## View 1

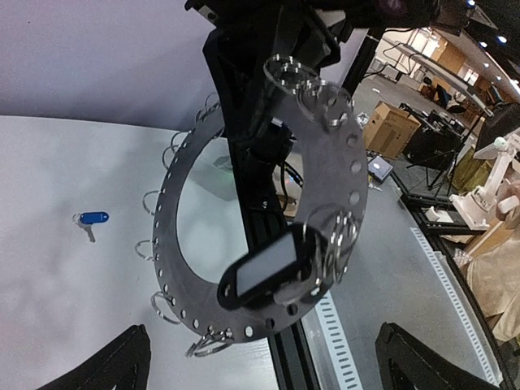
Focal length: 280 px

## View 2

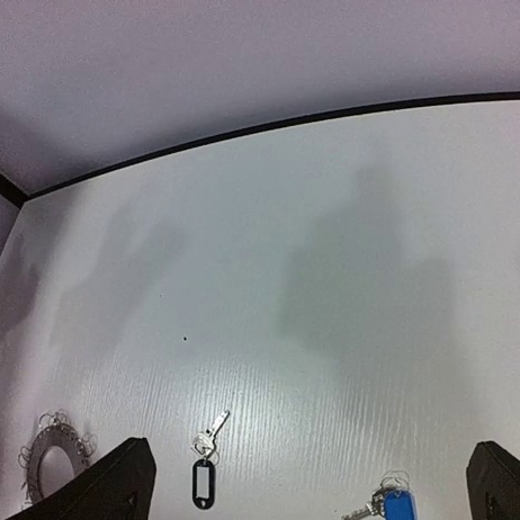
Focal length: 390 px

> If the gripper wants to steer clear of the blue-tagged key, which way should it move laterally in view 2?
Left
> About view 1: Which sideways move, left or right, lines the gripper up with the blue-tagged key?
Left
